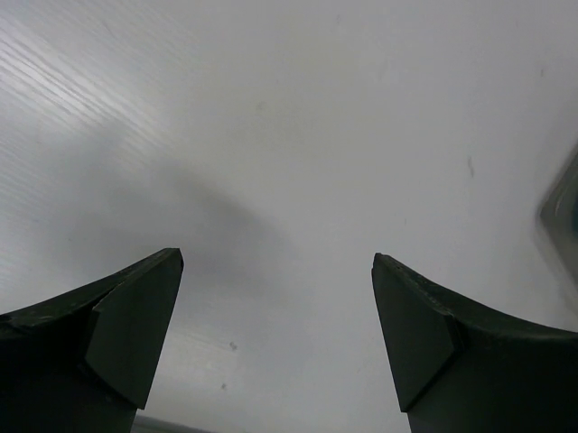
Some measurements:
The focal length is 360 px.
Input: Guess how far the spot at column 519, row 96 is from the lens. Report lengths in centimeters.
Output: 43.9cm from the camera.
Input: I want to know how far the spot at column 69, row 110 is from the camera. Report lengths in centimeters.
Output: The camera is 23.1cm from the spot at column 69, row 110.
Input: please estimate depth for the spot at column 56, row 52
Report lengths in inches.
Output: I'd estimate 8.7in.
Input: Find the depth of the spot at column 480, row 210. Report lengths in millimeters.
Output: Somewhere near 449mm.
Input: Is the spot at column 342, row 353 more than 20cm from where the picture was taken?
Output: Yes
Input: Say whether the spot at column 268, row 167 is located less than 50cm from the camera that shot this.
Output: Yes
